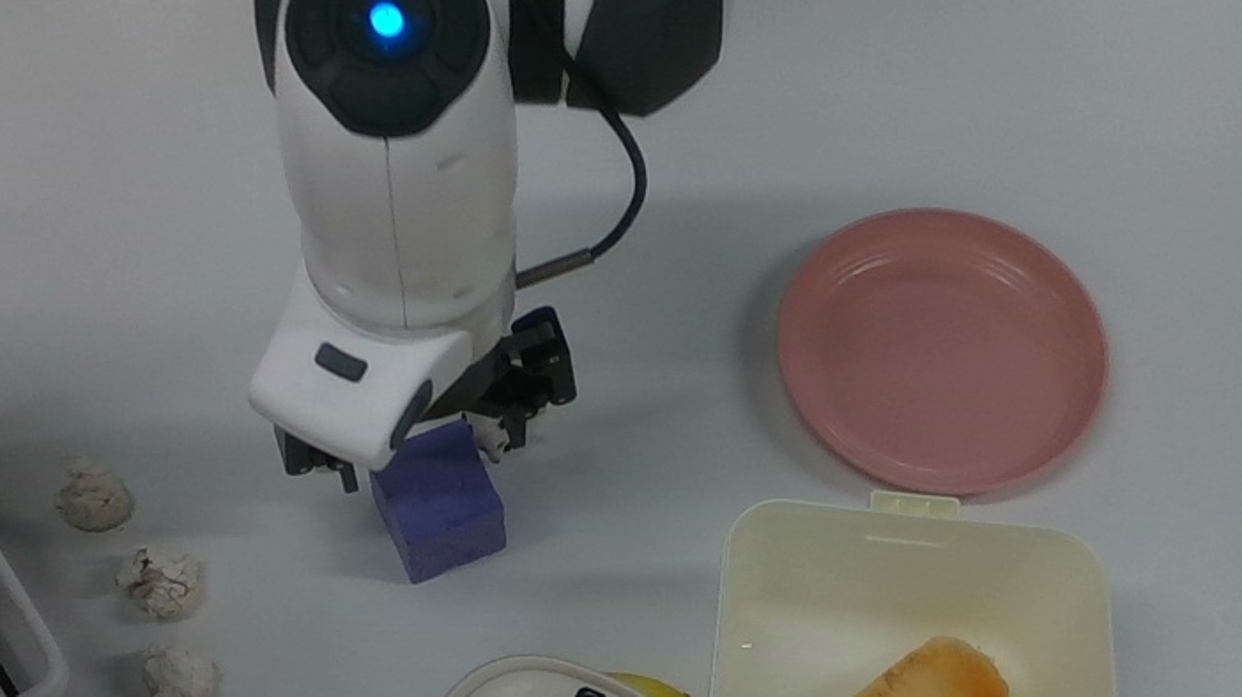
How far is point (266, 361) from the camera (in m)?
0.65
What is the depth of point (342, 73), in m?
0.52
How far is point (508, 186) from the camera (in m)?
0.59
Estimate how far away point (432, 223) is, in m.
0.56
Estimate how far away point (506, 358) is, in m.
0.76
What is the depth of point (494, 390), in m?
0.80
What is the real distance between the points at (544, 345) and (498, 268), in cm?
13.0
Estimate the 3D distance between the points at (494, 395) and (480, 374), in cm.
7.0
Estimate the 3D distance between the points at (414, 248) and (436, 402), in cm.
14.4
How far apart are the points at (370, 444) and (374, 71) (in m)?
0.17
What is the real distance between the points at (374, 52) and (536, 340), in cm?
25.3
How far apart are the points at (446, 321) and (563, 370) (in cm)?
15.5
